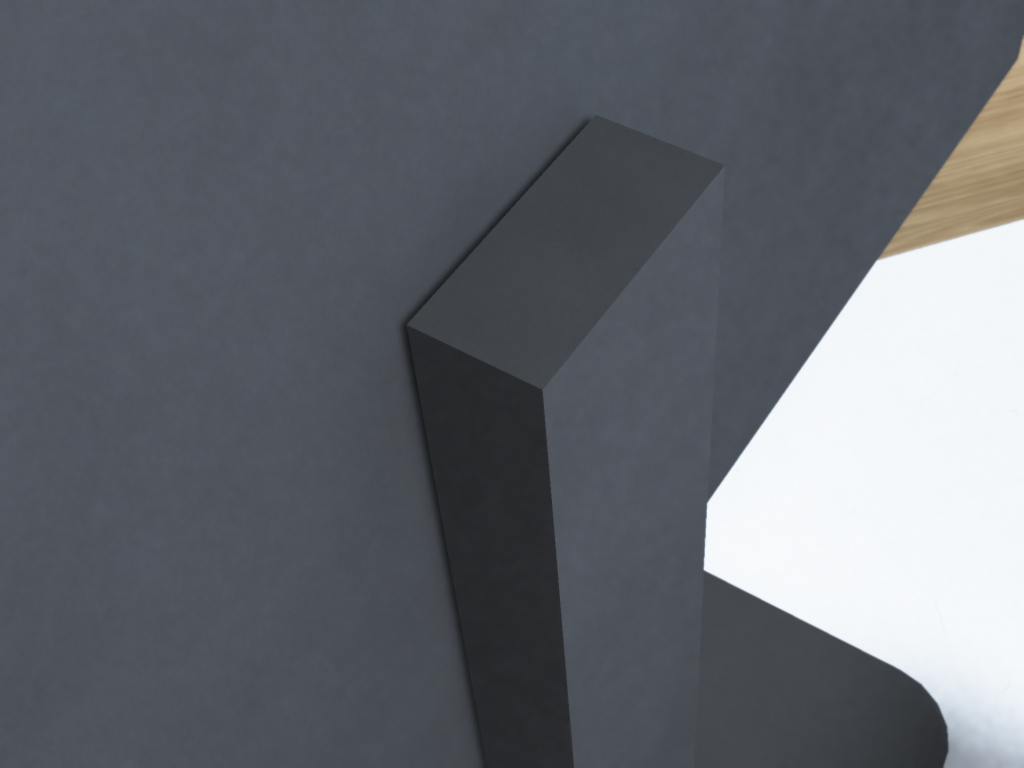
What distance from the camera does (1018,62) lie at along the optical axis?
5.712 ft

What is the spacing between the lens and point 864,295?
0.610 meters

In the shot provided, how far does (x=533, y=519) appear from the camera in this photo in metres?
0.263

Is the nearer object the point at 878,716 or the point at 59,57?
the point at 59,57

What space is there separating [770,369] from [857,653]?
0.387ft

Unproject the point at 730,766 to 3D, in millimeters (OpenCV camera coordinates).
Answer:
(67, 117, 481)

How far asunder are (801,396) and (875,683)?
0.124m

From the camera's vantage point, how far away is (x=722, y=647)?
50.7 centimetres

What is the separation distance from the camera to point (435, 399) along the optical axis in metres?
0.254

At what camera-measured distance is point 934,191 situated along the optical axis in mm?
1626

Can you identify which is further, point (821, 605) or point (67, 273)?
point (821, 605)

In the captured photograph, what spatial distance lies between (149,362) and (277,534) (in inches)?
2.06

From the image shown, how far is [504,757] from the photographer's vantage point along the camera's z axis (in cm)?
35.2

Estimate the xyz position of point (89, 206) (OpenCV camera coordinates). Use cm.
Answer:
(-4.6, -1.9, 17.2)

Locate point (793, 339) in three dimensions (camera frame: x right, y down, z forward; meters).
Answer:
(0.079, -0.013, 0.444)

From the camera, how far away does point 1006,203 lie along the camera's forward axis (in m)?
1.608

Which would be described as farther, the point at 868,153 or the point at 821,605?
the point at 821,605

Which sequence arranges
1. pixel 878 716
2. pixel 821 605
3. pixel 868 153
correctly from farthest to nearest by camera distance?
pixel 821 605 → pixel 878 716 → pixel 868 153

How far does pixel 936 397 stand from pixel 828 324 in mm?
124

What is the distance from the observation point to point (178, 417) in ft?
0.667

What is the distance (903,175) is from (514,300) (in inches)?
10.38

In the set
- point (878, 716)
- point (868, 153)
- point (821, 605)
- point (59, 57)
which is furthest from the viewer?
point (821, 605)

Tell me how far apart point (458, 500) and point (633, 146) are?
6.8cm
